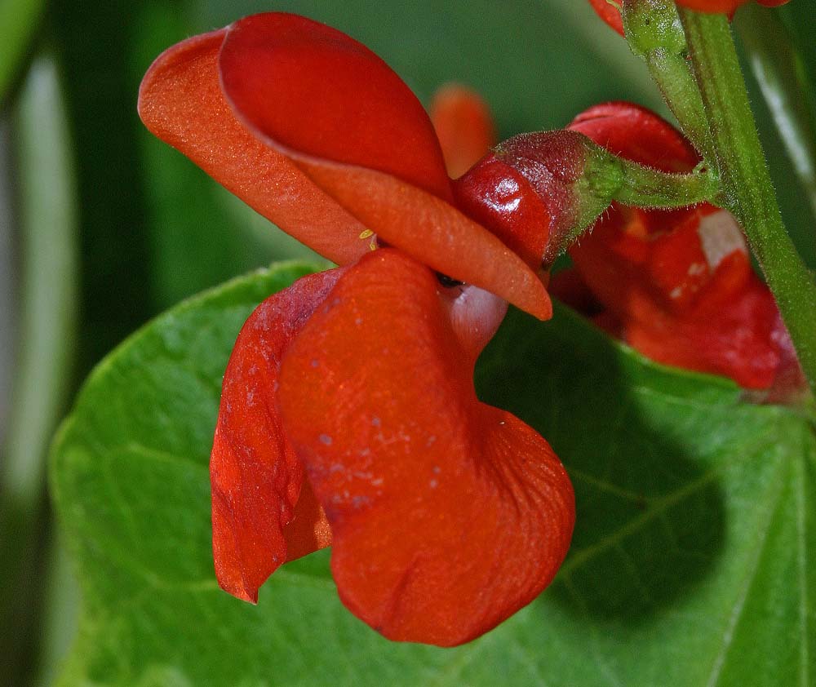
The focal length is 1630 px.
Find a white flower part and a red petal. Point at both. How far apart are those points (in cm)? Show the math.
White flower part: pixel (473, 315), depth: about 7.0 cm
Red petal: pixel (419, 462), depth: about 6.1 cm
Gap in the image plane: about 0.6 cm
Depth gap = 7.0 - 6.1 = 0.9 cm
Total distance = sqrt(gap in the image plane^2 + depth gap^2) = sqrt(0.6^2 + 0.9^2) = 1.1 cm
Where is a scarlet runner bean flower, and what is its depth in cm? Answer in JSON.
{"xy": [370, 336], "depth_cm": 6.2}
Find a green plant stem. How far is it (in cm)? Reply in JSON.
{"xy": [681, 96], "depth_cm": 7.0}
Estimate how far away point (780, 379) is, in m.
0.090
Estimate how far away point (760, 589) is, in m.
0.093
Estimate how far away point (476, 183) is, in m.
0.070
